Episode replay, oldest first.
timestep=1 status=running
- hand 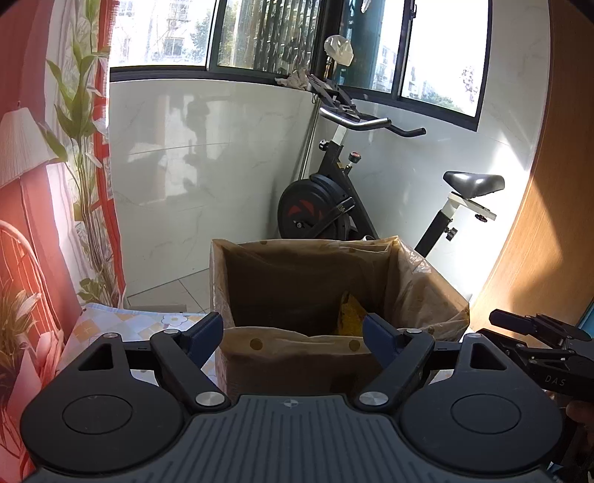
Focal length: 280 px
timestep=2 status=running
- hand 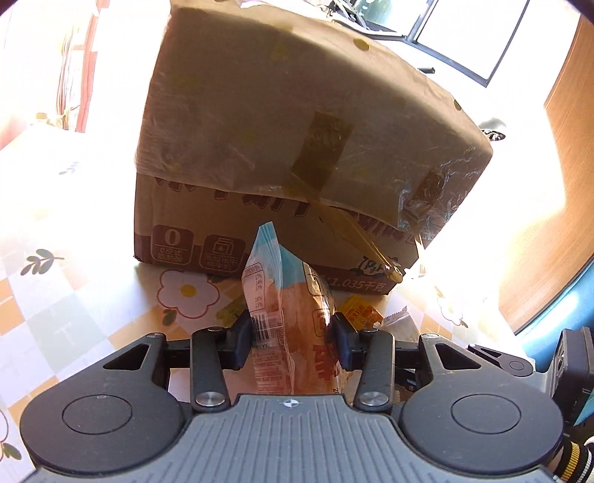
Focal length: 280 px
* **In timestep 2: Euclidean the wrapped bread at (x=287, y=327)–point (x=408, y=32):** 1.660 m
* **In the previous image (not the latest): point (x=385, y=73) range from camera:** 1.286 m
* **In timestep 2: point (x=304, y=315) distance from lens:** 0.127 m
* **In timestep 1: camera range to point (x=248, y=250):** 0.393 m
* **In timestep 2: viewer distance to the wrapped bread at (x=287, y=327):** 0.125 m
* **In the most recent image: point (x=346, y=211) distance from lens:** 0.222 m
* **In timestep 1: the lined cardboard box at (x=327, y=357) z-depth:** 0.238 m
